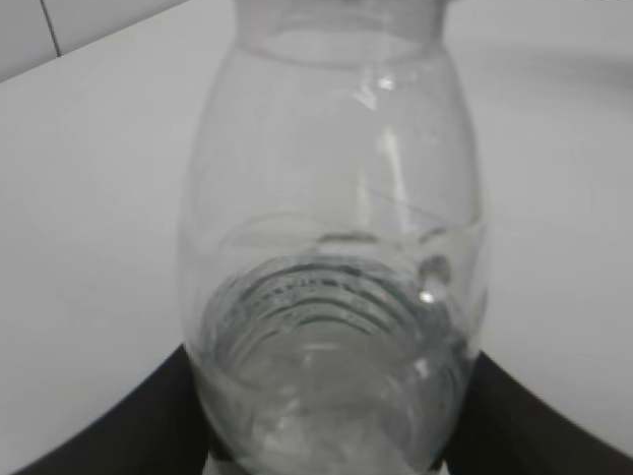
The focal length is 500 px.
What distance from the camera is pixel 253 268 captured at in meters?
0.235

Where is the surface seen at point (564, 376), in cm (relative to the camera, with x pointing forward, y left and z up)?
(18.9, -9.2, -5.2)

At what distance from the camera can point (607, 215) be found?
0.871 ft

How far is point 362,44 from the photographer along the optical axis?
1.428 feet

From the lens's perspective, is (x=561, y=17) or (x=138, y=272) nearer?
(x=138, y=272)

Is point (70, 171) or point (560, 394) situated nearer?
point (560, 394)

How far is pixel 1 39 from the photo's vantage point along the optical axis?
1.337 ft

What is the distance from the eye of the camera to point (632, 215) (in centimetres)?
26.5

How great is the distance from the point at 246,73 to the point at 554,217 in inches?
10.25

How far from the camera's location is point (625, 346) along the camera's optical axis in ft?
0.655

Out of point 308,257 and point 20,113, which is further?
point 20,113

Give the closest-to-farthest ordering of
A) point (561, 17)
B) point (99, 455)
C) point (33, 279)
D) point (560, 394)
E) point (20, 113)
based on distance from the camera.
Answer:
point (99, 455), point (560, 394), point (33, 279), point (20, 113), point (561, 17)

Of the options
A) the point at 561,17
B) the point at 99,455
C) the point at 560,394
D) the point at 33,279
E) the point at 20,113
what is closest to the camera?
the point at 99,455

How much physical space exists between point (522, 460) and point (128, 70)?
44.4 cm

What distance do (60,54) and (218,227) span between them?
306 millimetres

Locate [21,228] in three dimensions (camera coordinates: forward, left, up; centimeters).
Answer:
(26.6, 15.5, 0.5)

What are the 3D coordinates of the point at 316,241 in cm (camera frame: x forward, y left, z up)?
(25.2, 0.0, -0.2)

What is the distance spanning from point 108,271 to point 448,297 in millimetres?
159

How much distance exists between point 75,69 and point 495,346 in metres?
0.407

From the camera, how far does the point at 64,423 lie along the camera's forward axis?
0.179m

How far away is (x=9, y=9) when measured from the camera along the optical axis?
0.397 metres

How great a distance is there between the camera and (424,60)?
41.9 cm

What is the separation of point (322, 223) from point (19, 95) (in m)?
0.288
